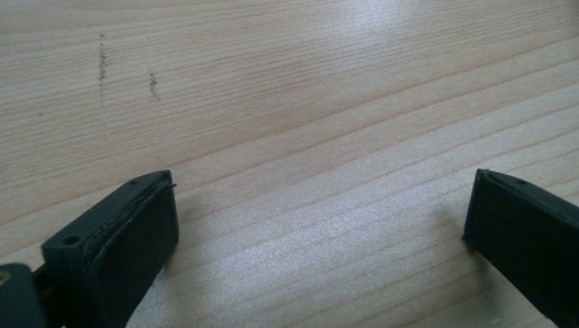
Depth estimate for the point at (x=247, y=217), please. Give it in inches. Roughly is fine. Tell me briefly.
Looks like 4 inches.
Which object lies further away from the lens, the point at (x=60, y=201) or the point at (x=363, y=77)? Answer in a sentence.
The point at (x=363, y=77) is further.
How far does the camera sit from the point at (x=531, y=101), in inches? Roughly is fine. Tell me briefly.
Around 5 inches.
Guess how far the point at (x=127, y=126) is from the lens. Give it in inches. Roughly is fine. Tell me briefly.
Looks like 5 inches.
